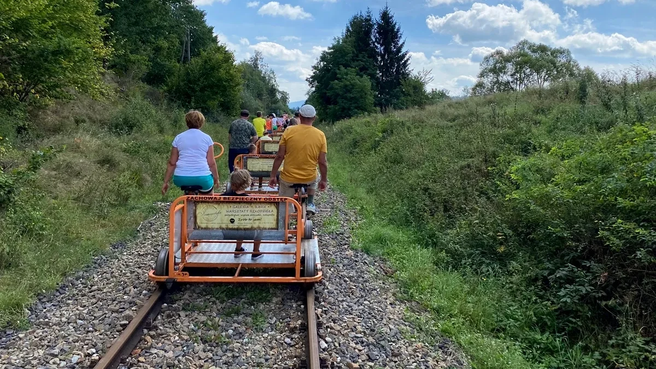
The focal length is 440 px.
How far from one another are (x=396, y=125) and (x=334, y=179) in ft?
21.3

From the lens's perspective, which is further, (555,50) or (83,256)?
(555,50)

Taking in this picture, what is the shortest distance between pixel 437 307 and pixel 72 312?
4229mm

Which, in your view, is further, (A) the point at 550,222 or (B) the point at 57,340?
(A) the point at 550,222

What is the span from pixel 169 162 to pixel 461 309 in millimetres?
4194

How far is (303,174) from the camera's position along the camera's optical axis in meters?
6.48

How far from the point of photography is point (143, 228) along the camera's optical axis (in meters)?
8.36

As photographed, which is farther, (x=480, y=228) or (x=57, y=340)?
(x=480, y=228)

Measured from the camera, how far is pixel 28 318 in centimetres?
471

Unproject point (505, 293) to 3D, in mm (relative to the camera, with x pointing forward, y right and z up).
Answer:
(5648, 2300, -1406)

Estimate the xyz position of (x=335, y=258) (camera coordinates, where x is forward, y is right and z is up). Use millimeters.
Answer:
(6750, 114, -1140)

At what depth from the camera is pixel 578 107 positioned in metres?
11.2

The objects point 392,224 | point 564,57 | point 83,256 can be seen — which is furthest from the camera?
point 564,57

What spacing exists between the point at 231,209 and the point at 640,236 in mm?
4523

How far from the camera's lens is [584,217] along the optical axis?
5578mm

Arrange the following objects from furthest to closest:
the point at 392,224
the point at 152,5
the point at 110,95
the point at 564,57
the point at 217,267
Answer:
the point at 564,57, the point at 152,5, the point at 110,95, the point at 392,224, the point at 217,267

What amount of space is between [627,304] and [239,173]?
180 inches

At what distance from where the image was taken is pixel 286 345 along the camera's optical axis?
4.30 m

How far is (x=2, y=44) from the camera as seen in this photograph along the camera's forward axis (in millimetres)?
9727

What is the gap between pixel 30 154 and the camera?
9.30 m

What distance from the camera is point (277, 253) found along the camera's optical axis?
5.95 metres

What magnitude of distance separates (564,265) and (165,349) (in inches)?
187

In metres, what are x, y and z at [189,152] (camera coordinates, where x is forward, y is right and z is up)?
(5.77, -1.82, 0.42)
